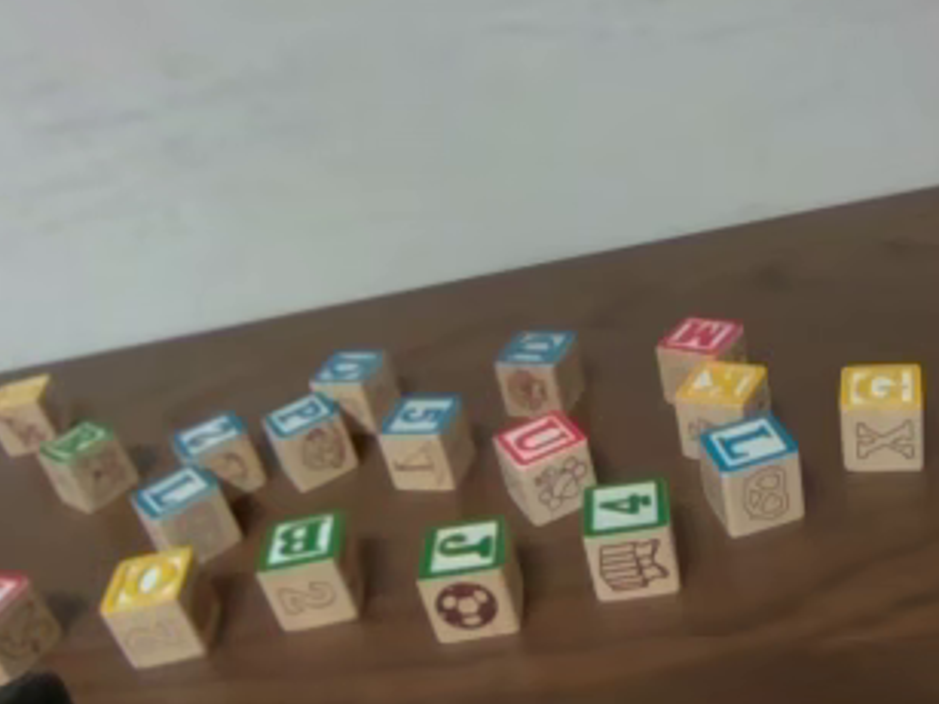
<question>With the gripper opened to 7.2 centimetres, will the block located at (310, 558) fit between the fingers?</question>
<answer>yes</answer>
